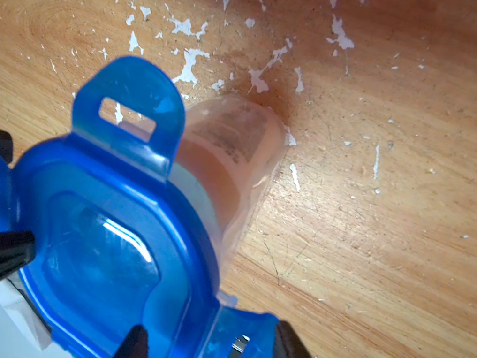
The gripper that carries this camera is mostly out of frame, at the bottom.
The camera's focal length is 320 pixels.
<question>In this picture, the blue four-tab lid at <123, 266> is left of the gripper or right?</question>
<answer>Left.</answer>
<question>Tell me the along-axis distance from the gripper's tips to the blue four-tab lid at <123, 266>. Give it in cm.</question>
<answer>~1.7 cm.</answer>
<question>How far above or below the gripper's pointing line is the blue four-tab lid at <123, 266> in the wrist camera image, in cm?</question>
<answer>Up 1.1 cm.</answer>
